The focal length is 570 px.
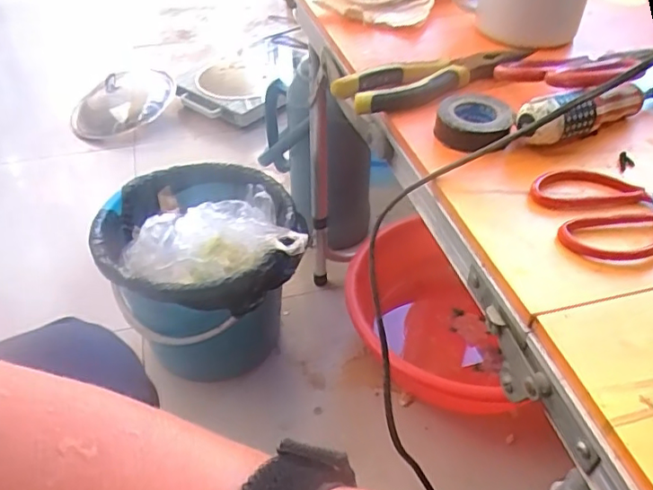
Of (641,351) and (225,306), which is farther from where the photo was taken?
(225,306)

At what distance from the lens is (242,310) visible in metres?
0.740

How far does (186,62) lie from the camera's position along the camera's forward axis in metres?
1.634

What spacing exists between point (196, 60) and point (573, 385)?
1.502 m

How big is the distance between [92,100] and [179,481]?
61.56 inches

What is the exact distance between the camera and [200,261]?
2.501ft

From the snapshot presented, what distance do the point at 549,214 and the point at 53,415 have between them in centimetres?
29.3

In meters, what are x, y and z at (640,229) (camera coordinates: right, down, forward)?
(0.186, -0.009, 0.339)

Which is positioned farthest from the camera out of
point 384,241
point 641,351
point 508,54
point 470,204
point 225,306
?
point 384,241

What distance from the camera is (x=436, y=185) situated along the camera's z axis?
0.374 m

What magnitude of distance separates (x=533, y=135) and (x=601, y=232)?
0.273ft

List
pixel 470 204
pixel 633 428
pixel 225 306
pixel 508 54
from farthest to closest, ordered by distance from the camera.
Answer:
pixel 225 306
pixel 508 54
pixel 470 204
pixel 633 428

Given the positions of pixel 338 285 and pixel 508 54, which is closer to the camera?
pixel 508 54

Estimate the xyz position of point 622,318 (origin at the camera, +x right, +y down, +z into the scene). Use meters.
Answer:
(0.150, 0.037, 0.290)

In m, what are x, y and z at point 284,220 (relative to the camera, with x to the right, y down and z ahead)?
(-0.060, -0.035, 0.803)

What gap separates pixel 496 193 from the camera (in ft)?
1.184

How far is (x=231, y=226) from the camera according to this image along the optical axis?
0.769 m

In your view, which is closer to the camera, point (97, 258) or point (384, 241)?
point (97, 258)

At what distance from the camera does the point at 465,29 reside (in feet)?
1.830

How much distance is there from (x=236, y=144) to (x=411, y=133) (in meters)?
0.970

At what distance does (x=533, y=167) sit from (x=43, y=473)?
32.7 cm

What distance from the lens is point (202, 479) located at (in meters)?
0.155

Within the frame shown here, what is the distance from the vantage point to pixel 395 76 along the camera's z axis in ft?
1.492
